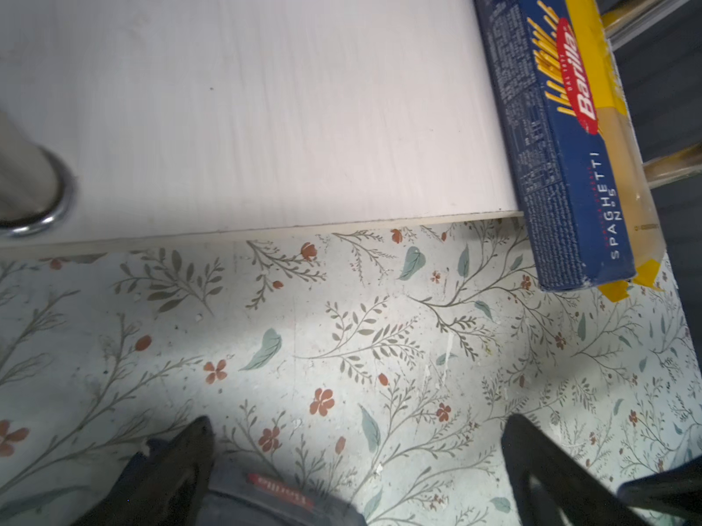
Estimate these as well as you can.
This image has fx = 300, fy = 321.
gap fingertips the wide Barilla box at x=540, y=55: 24.5cm
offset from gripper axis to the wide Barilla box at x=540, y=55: right: 12.6cm, then up: 11.5cm
